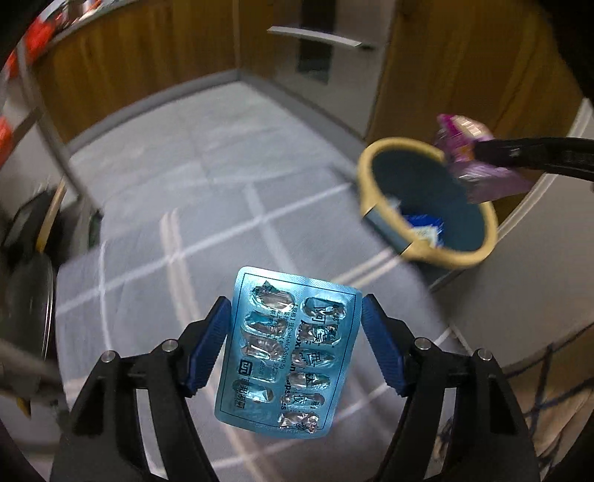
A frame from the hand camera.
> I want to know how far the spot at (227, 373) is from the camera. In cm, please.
Measured from the camera, the spot at (227, 373) is 10.0 centimeters away.
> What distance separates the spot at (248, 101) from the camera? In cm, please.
The z-distance from the camera to the spot at (248, 101) is 98.3 centimeters.
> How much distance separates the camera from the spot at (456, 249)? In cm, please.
The estimated depth of the spot at (456, 249) from the camera is 37.0 centimeters.
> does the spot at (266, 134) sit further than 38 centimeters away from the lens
Yes
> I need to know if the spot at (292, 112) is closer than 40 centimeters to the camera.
No
